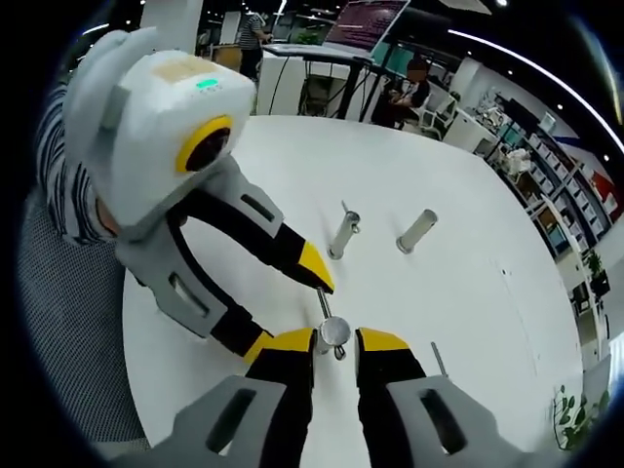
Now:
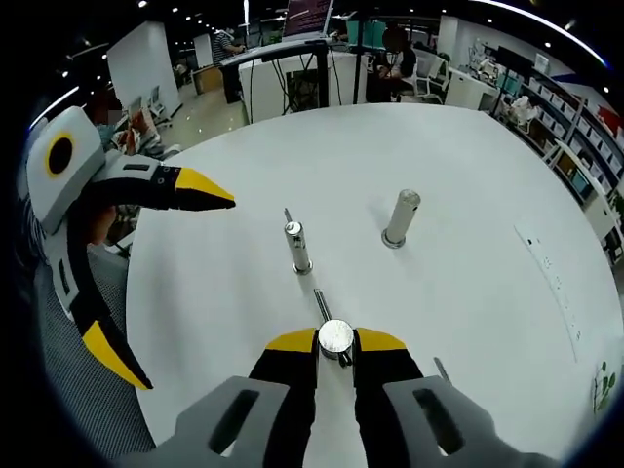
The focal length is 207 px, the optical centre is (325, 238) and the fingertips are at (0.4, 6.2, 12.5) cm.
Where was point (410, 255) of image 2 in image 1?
[416, 262]
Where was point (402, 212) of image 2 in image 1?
[420, 226]
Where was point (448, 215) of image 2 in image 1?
[445, 239]
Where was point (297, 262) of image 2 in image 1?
[335, 247]
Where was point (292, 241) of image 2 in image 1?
[347, 226]
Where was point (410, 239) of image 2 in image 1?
[417, 250]
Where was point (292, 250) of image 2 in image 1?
[340, 234]
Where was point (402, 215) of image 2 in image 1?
[419, 228]
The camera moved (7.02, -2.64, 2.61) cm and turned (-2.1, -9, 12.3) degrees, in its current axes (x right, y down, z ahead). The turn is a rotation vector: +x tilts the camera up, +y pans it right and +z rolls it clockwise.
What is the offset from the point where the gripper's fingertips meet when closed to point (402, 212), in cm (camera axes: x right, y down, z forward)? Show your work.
Match in image 1: (420, 226)
Lens distortion: too large to triangulate
Depth ≈ 17.3 cm
Right of the camera ≈ 6.8 cm
Down from the camera ≈ -2.3 cm
From the fingertips = (right, down, depth) - fingertips = (6.8, -2.3, 17.3) - (0.4, 6.2, 12.5) = (6.4, -8.5, 4.8) cm
Between the fingers? no
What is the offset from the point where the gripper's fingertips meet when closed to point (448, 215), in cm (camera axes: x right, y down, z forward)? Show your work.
Match in image 1: (445, 239)
Lens distortion: large, but it has little effect on this depth
Without the rotation = (445, 239) rotated by (2.1, 9, -12.3) degrees = (490, 199)
Parallax in x = 490 - 448 = 42 px
Pixels from centre = 490 - 325 = 165 px
Depth = (focal length · move right - pixels from centre · move ahead) / parallax = (207 · 7.02 - 165 · 2.61) / 42 = (1453.14 - 430.65) / 42 = 1022.49 / 42 = 24.3 cm
Right of the camera ≈ 16.8 cm
Down from the camera ≈ -3.0 cm
From the fingertips = (right, down, depth) - fingertips = (16.8, -3.0, 24.3) - (0.4, 6.2, 12.5) = (16.4, -9.2, 11.8) cm
Between the fingers? no
